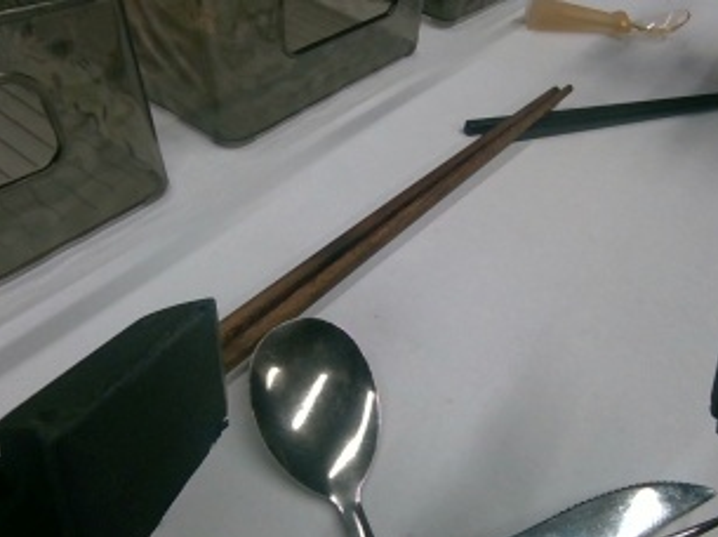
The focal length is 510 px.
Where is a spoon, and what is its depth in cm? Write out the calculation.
Pixel: (316, 408)
Endpoints: (264, 441), (377, 441)
Size in the image = 377 - 264 = 113 px
Real size: about 3.0 cm
Depth = focal length * real size / size in the image = 510 * 3.0 / 113 = 13.5 cm
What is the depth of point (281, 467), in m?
0.140
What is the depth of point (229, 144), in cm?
22.7
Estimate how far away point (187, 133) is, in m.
0.228
